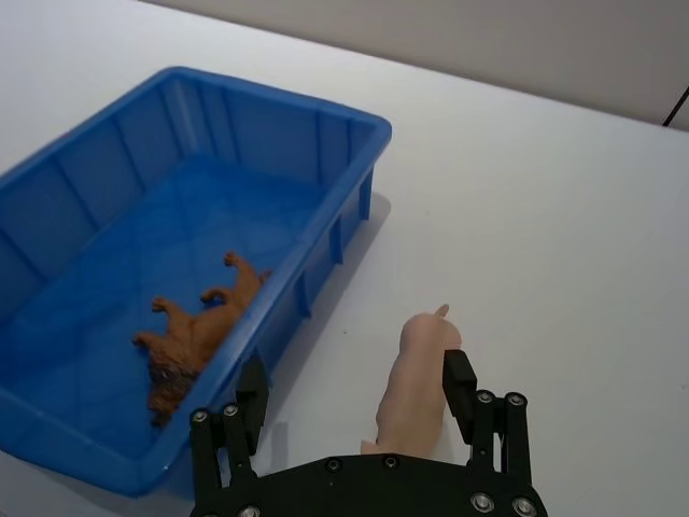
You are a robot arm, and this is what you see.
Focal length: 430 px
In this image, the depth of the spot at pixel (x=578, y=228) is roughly 12.9 in.
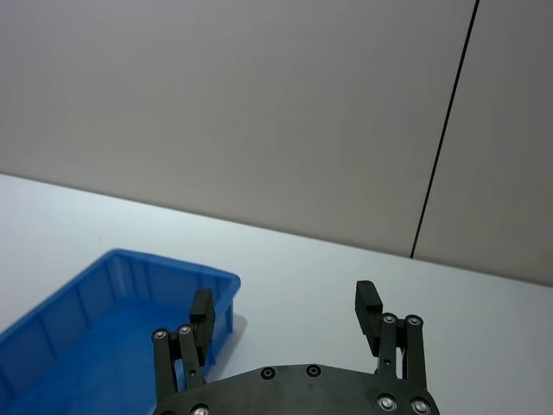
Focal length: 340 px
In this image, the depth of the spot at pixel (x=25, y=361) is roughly 13.1 in.
